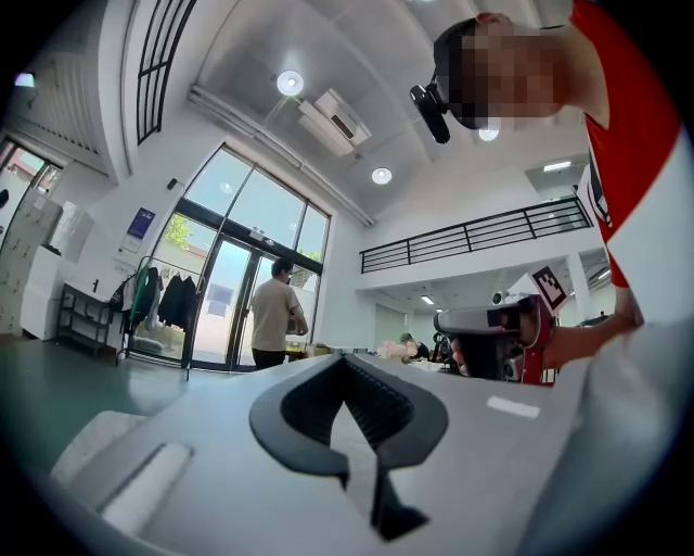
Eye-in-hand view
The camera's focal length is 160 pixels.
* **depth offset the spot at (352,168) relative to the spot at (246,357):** 2.1 m
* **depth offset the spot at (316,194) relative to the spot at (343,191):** -0.7 m
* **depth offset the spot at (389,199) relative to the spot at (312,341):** 1.6 m
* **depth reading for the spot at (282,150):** 3.2 m
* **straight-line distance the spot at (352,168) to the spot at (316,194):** 1.6 m
